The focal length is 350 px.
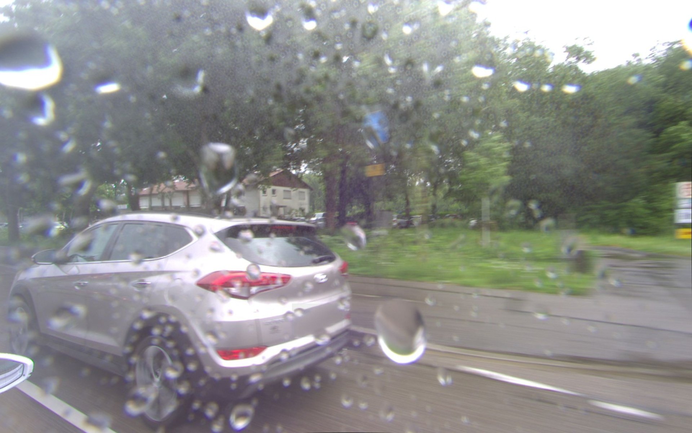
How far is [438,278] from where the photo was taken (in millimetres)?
8319

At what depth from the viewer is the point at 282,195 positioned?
56.7 meters

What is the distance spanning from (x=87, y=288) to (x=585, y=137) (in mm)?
27133

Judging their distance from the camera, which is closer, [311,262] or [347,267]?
[311,262]

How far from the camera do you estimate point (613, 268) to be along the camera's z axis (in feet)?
32.5

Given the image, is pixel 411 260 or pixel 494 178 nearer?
pixel 411 260

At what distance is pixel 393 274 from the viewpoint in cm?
890

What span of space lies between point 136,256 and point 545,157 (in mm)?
27770

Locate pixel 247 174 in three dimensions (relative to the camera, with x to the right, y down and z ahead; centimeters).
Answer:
(-827, -395, 2959)

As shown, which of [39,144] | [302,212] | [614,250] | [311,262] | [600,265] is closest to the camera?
[311,262]

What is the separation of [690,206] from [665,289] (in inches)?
439

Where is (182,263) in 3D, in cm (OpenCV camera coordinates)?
(-122, 29, 265)

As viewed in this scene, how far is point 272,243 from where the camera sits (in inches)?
98.1

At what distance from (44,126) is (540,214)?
29.2m

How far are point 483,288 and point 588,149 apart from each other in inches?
730

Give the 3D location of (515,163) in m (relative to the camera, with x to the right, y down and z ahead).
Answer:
(12.07, -4.11, 25.28)

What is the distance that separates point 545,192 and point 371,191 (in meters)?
12.8

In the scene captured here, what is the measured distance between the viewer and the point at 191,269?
264cm

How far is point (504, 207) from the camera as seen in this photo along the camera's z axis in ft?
82.0

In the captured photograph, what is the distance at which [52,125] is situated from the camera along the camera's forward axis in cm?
1609

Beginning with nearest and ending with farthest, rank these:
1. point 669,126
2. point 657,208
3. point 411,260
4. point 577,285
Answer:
point 577,285 → point 411,260 → point 657,208 → point 669,126

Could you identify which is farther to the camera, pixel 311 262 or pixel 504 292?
pixel 504 292

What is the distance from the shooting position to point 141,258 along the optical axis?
3.15 metres
